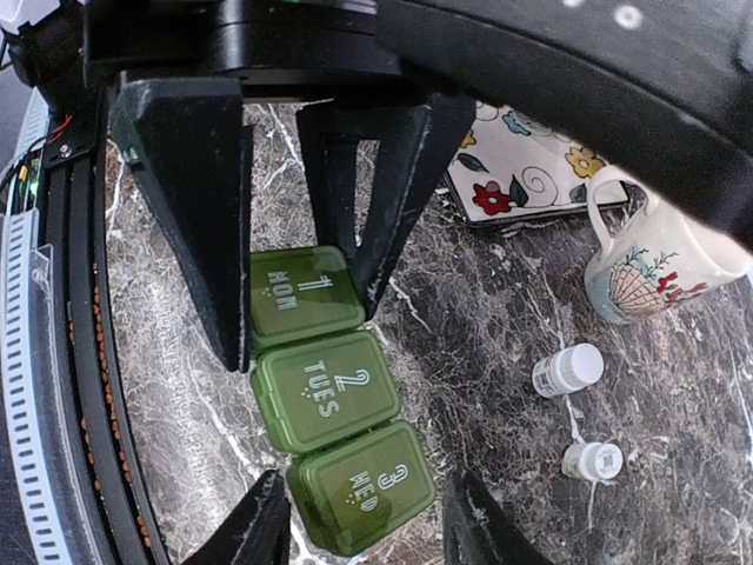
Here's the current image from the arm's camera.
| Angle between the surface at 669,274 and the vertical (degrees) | 2° |
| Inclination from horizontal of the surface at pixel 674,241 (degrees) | 90° |
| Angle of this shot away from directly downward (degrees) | 23° |
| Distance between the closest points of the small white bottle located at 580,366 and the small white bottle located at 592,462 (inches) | 1.6 inches |
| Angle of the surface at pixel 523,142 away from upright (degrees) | 90° |
